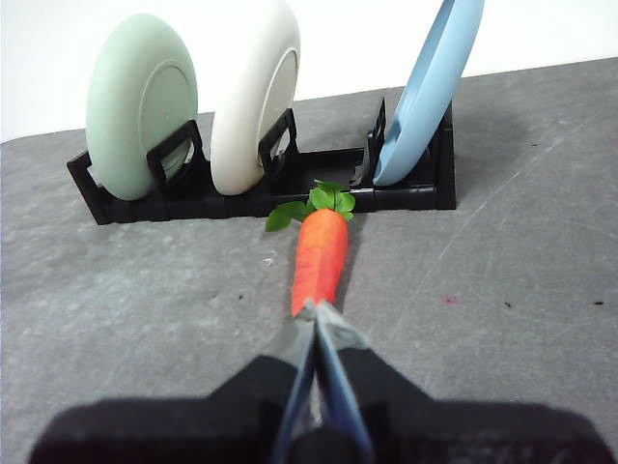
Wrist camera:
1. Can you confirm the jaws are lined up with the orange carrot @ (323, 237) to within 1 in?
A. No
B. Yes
A.
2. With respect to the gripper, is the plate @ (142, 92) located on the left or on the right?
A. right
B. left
B.
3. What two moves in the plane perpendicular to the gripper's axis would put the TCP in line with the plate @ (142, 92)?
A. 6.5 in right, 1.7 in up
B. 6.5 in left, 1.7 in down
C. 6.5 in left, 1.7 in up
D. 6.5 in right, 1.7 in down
C.
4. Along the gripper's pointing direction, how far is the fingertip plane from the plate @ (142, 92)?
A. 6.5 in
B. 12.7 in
B.
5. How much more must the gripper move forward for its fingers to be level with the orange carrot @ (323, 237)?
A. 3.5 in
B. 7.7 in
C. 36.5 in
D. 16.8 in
B.
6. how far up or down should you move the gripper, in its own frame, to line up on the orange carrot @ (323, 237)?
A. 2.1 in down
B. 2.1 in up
A.
